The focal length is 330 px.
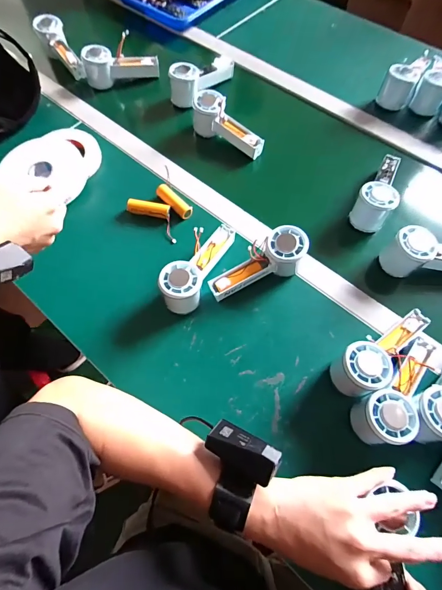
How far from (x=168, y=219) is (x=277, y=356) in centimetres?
28.2

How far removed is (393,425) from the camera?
0.365 meters

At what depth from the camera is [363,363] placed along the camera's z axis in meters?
0.390

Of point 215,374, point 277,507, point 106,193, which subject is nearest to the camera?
point 277,507

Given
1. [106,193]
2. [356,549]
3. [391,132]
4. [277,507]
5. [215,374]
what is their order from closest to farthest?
1. [356,549]
2. [277,507]
3. [215,374]
4. [106,193]
5. [391,132]

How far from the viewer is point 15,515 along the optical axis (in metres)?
0.216

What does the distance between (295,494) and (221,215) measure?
40.9 centimetres

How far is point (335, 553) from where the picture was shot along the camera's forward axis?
0.910ft

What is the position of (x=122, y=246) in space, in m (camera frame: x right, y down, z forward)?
(-0.158, -0.078, 0.527)

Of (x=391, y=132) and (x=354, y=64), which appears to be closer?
(x=391, y=132)

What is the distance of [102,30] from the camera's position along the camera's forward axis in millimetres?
1029

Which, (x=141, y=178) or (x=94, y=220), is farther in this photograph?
(x=141, y=178)

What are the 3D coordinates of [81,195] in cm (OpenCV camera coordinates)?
(-23.8, -16.9, 56.0)

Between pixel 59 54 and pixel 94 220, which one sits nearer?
pixel 94 220

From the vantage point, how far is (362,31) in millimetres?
750

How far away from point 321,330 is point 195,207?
28.7 centimetres

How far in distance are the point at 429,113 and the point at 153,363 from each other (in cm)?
70.1

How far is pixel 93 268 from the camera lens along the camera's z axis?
50.7 centimetres

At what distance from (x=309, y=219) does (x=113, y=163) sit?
1.236 ft

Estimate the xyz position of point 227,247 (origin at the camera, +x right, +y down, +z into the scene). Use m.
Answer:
(0.010, -0.073, 0.507)

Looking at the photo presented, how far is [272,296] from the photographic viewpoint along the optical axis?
49.3cm

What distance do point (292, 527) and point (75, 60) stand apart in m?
0.903

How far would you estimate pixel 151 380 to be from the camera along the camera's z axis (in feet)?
1.491
